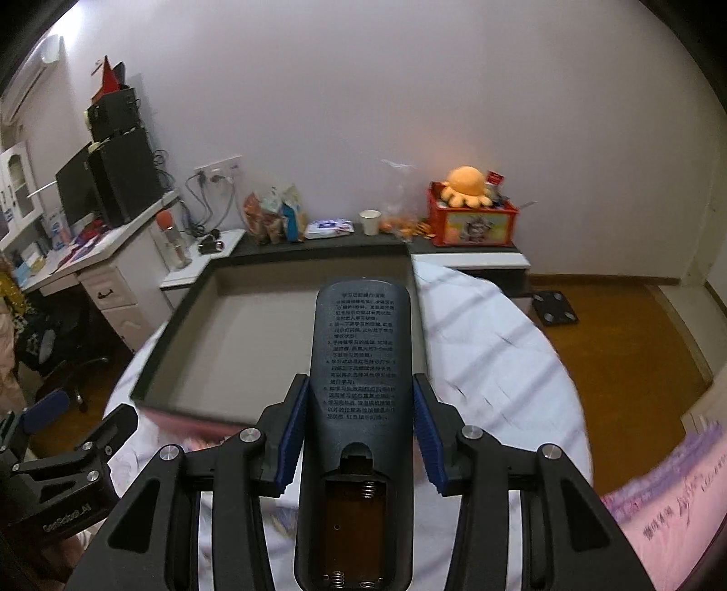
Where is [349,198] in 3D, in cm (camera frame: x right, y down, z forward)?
(-3.3, -45.2, 105.9)

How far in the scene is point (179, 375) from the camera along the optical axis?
0.26 meters

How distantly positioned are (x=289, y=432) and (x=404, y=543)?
2.17 inches

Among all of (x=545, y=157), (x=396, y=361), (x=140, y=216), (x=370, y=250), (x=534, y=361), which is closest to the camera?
(x=396, y=361)

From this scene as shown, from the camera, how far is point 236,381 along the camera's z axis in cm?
26.0

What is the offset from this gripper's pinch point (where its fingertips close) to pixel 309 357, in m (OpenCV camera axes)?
(-0.050, 0.009, 0.148)

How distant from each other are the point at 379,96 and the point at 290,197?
514mm

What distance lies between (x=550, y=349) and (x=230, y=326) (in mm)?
373

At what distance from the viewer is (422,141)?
2.899 ft

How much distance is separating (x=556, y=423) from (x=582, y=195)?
134.4 centimetres

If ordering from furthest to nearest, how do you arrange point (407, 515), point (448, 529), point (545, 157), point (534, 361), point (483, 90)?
1. point (545, 157)
2. point (483, 90)
3. point (534, 361)
4. point (448, 529)
5. point (407, 515)

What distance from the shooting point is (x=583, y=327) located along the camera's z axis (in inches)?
42.34

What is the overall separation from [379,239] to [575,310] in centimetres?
111.3

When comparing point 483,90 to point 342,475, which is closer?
point 342,475

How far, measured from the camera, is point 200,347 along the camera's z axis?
0.30 m

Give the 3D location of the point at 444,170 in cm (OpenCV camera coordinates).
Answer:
(33.5, -54.8, 95.5)

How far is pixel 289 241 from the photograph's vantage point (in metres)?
1.06

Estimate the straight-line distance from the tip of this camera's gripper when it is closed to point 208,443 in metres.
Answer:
0.18

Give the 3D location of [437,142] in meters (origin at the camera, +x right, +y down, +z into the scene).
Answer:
(0.296, -0.633, 0.878)

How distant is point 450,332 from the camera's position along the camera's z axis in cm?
28.3

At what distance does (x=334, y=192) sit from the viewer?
1.04 metres

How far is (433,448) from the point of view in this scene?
74 mm

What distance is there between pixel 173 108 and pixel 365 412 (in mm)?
1321

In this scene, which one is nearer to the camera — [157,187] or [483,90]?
[483,90]

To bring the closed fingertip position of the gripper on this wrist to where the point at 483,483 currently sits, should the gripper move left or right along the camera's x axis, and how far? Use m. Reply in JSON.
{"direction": "right", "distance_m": 0.030}

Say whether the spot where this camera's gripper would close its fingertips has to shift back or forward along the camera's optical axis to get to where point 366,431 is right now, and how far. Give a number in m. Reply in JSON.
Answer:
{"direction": "back", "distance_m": 0.035}
